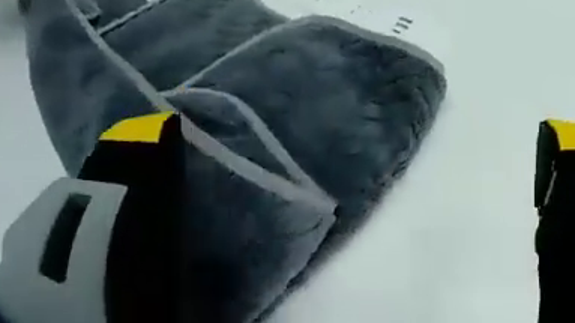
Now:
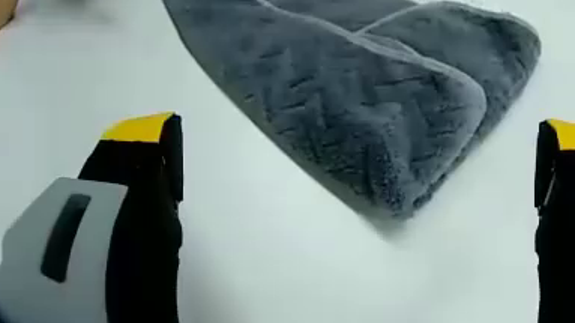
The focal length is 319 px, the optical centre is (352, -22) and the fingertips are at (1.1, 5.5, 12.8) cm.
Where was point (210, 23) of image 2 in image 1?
[47, 76]
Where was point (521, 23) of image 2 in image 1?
[416, 53]
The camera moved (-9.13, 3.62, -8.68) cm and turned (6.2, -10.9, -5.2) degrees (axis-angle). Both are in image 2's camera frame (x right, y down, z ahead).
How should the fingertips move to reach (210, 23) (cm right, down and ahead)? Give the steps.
Match in image 1: (47, 76)
Lens distortion: too large to triangulate
Depth by eye: about 28.0 cm
Right of the camera: about -13.4 cm
Down from the camera: about 4.3 cm
From the fingertips = (right, down, depth) - fingertips = (-13.4, 4.3, 28.0) - (1.1, 5.5, 12.8) = (-14.5, -1.2, 15.2) cm
Between the fingers? no
